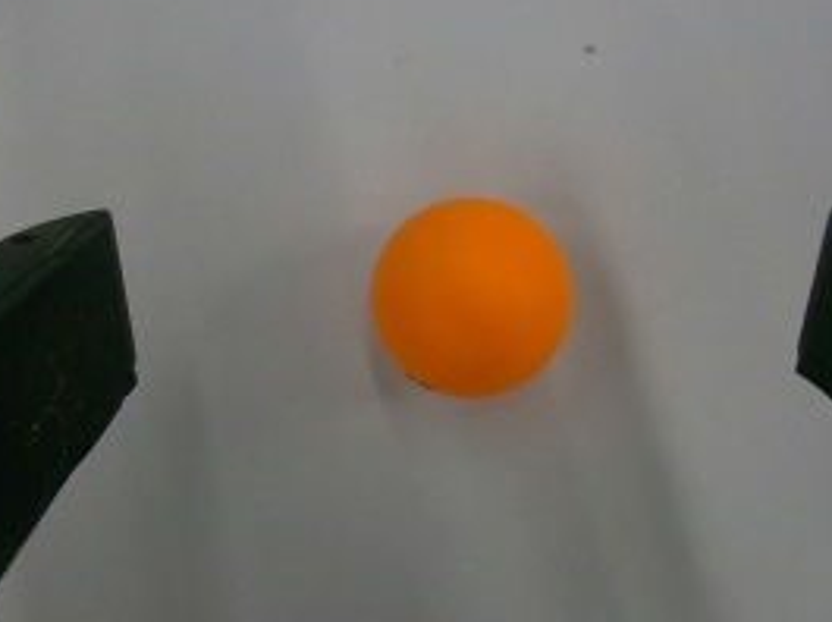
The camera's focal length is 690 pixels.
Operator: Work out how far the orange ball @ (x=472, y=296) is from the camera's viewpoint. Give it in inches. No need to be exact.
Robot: That's 5in.
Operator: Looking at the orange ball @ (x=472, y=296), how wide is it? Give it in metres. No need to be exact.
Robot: 0.04m
